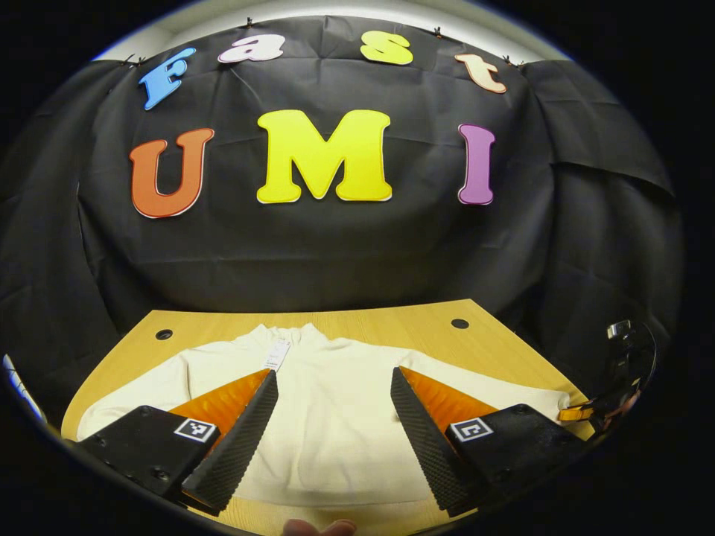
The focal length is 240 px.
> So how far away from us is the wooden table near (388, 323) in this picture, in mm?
602 mm or so.
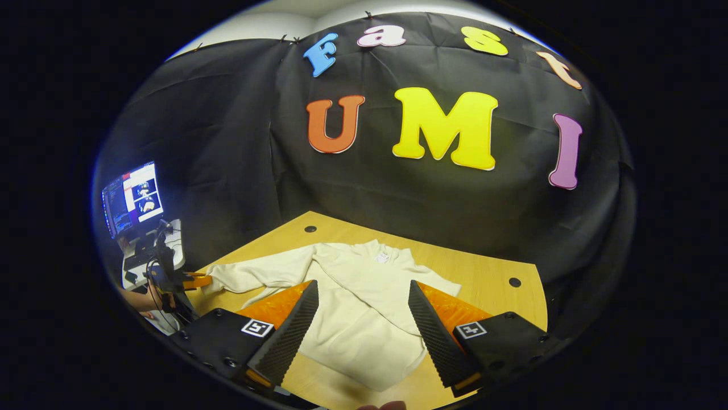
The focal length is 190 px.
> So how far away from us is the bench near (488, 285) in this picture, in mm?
436 mm or so.
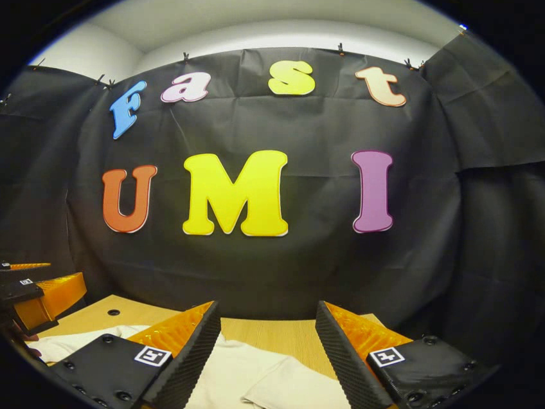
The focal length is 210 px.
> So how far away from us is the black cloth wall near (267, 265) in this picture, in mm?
644 mm or so.
